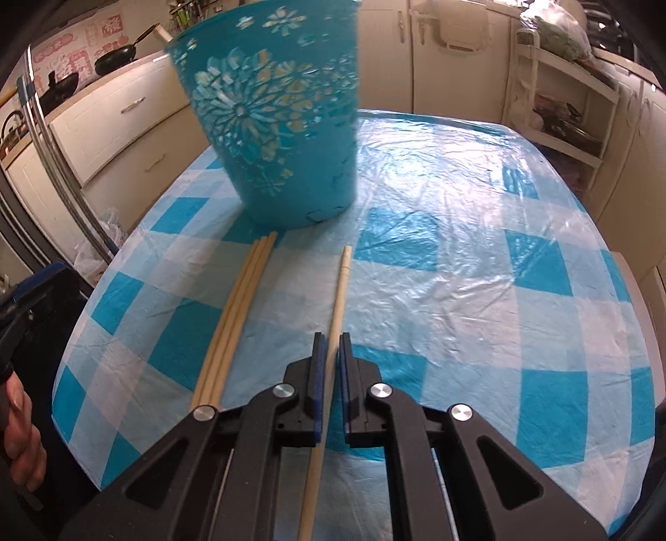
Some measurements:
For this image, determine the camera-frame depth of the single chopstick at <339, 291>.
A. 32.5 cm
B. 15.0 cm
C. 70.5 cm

B

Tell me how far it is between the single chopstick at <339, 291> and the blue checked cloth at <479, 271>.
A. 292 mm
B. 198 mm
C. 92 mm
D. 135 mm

C

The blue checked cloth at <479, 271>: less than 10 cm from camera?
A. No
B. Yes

A

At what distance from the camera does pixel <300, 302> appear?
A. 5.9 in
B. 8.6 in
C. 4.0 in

A

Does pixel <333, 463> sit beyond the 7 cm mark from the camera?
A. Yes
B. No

A

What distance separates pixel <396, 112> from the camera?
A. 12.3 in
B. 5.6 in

A

